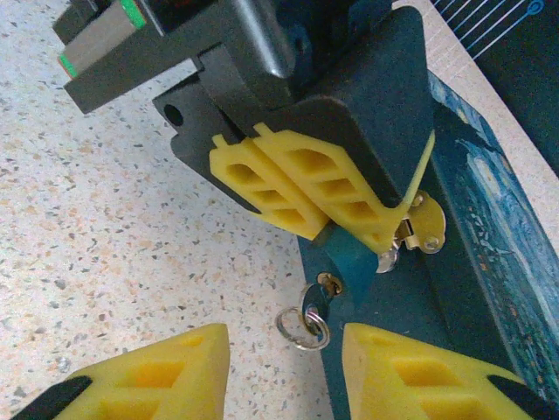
the padlock near [349, 260] side-to-side offset relative to the gripper: 1.9 cm to the right
remaining gripper advance to the padlock near [349, 260]: 1.9 cm
